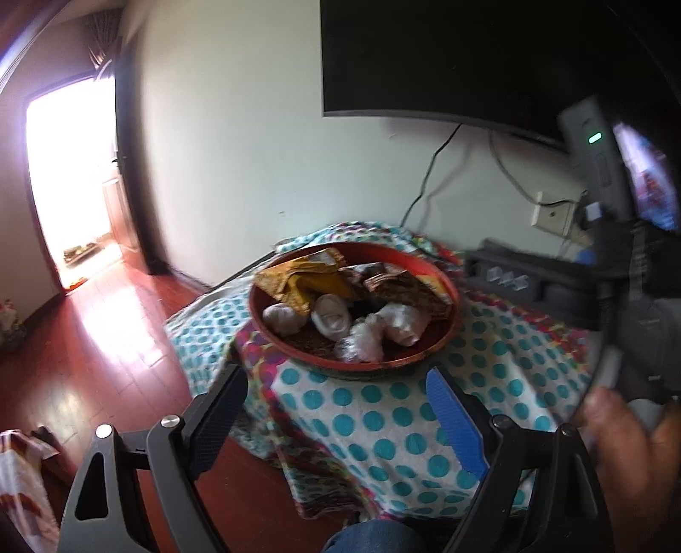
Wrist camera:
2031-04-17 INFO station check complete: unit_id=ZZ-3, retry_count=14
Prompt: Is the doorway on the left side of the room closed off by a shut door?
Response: No, it is open.

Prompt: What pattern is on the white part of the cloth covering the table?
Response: It has rows of teal polka dots.

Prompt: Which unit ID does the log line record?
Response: ZZ-3

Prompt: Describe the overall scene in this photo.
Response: A cloth-covered table stands against a pale wall, holding a round red tray filled with packets and small plastic bags. A large dark screen hangs above it, and a bright open doorway lies to the left across a shiny reddish floor. Black gripper jaws with blue pads reach in from the bottom, and a hand is visible at the right near some dark equipment.

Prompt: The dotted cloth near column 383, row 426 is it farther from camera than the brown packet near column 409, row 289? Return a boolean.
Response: false

